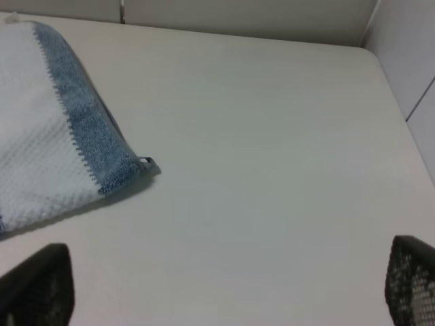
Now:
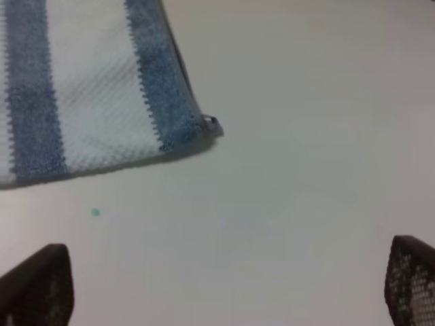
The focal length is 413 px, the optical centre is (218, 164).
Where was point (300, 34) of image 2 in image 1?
[216, 86]
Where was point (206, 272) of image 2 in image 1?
[163, 301]
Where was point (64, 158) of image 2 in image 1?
[0, 217]
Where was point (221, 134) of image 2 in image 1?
[159, 172]
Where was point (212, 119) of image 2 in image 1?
[147, 159]
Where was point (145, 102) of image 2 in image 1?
[79, 154]
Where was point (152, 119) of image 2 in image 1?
[88, 168]
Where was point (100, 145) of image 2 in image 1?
[36, 199]
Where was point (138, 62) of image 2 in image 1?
[68, 120]
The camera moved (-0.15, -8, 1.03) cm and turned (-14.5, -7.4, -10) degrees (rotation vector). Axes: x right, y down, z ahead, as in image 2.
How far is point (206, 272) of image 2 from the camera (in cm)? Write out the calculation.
Match in image 1: (163, 301)
Lens distortion: small
With the camera's turn undone = (163, 301) rotated by (14.5, 7.4, 10) degrees = (205, 185)
Disparity in y = 185 - 272 = -87 px
Pixels from centre = 185 - 164 = 21 px
Depth = (focal length * move down - pixels from centre * move ahead) / disparity = (413 * (-8) - 21 * 1.03) / (-87) = (-3304 - 21.63) / (-87) = -3325.63 / (-87) = 38.2 cm
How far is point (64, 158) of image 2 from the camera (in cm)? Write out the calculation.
Match in image 1: (0, 217)
Lens distortion: small
With the camera's turn undone = (0, 217) rotated by (14.5, 7.4, 10) degrees = (66, 80)
Disparity in y = 80 - 158 = -78 px
Pixels from centre = 80 - 164 = -84 px
Depth = (focal length * move down - pixels from centre * move ahead) / disparity = (413 * (-8) - (-84) * 1.03) / (-78) = (-3304 - (-86.52)) / (-78) = -3217.48 / (-78) = 41.2 cm
